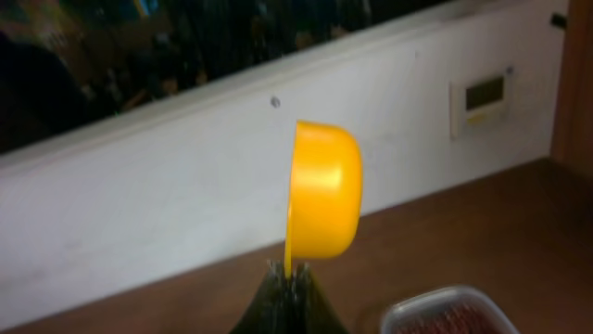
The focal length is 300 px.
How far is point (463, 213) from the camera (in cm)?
64.6
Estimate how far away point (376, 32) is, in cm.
55.7
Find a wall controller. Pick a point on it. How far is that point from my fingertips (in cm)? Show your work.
Where the fingertips would meet: pixel (293, 277), depth ≈ 9.5 cm
Wall controller: pixel (480, 94), depth ≈ 59.9 cm
Forward = object depth − fingertip depth = 59.9 − 9.5 = 50.4 cm
Right of the fingertips ≈ 37.4 cm
Down from the fingertips ≈ -18.0 cm
Total distance = √(forward² + right² + down²) = √(50.4² + 37.4² + (-18.0)²) = 65.3 cm
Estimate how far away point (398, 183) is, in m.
0.698
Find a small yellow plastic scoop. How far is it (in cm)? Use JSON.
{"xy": [326, 174], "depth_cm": 9.1}
